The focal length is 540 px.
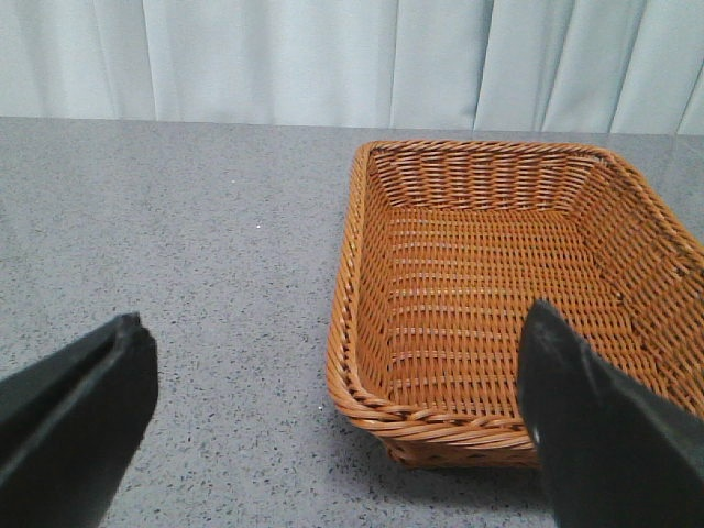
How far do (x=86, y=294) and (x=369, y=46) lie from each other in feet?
1.466

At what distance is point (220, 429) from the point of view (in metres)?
0.309

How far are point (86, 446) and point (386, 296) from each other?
12.48 inches

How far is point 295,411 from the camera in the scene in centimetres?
32.1

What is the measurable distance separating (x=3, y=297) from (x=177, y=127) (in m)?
0.364

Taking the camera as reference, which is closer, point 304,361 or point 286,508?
point 286,508

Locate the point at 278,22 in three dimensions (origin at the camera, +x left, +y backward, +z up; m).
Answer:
(0.091, -0.664, 0.265)

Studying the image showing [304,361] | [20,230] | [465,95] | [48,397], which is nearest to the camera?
[48,397]

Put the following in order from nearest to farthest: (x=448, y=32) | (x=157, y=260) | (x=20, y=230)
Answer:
(x=157, y=260)
(x=20, y=230)
(x=448, y=32)

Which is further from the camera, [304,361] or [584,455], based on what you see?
[304,361]

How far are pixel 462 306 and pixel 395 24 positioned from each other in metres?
0.410

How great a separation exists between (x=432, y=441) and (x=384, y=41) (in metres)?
0.551

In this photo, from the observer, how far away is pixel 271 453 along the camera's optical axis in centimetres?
29.6

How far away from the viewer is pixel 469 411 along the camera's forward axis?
31.3 centimetres

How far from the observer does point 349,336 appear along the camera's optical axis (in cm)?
28.0

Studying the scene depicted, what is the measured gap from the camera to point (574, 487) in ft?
0.281

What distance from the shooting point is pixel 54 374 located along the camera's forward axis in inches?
2.99

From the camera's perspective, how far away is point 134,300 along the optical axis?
15.96 inches

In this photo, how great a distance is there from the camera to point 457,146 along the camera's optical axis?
50.5 centimetres

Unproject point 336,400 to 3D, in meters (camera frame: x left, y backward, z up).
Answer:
(0.008, -0.245, -0.073)

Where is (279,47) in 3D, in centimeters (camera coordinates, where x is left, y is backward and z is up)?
(9.1, -68.0, 24.0)

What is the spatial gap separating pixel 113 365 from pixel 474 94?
27.06 inches

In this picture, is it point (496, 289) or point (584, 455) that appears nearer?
point (584, 455)
